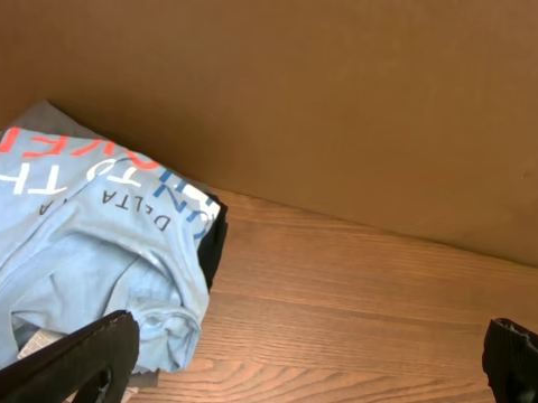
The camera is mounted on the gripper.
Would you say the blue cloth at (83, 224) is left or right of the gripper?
Left
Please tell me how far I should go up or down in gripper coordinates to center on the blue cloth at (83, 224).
Down 8.1cm
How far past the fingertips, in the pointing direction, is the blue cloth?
About 19.9cm
